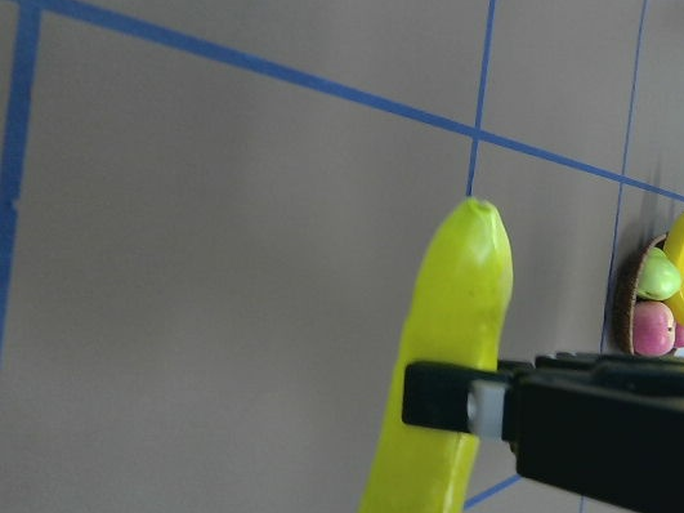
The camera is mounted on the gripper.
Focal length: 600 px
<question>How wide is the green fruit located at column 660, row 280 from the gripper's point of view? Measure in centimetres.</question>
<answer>5.8</answer>
